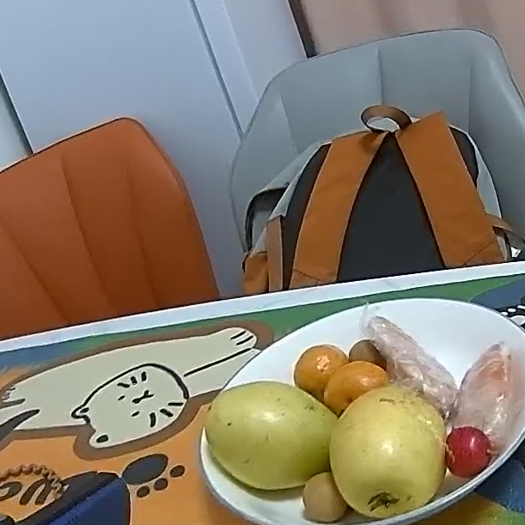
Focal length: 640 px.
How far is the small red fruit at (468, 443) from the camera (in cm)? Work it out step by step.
True size ≈ 2.6 cm
Opposite edges: (468, 425), (470, 478)
Apparent size = √((470 − 468)² + (478 − 425)²) = 53 px
Depth = focal length × true size ÷ apparent size = 640 × 2.6 ÷ 53 = 31.4 cm
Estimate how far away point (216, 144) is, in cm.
118.9
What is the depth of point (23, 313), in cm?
115.7
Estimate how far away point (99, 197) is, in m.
1.170
